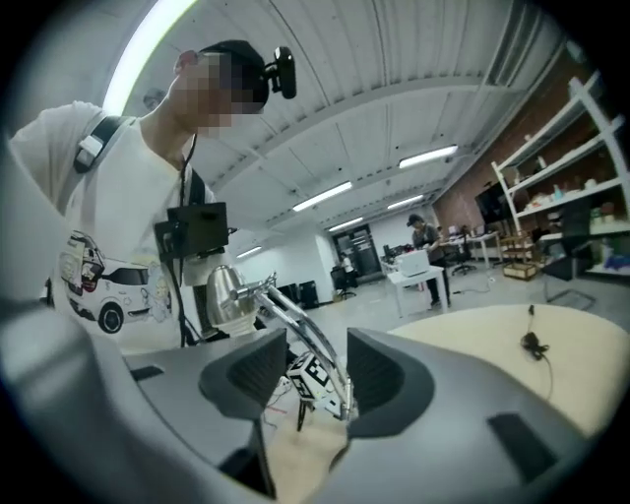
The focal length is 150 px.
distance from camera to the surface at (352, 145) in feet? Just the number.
6.6

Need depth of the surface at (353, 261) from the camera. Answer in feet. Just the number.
16.4

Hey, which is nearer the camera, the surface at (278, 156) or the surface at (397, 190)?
surface at (278, 156)

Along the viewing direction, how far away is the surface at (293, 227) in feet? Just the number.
15.2

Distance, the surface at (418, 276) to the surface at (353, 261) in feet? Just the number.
11.6

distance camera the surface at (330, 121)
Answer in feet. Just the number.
4.4

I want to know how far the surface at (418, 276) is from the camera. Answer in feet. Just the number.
4.8

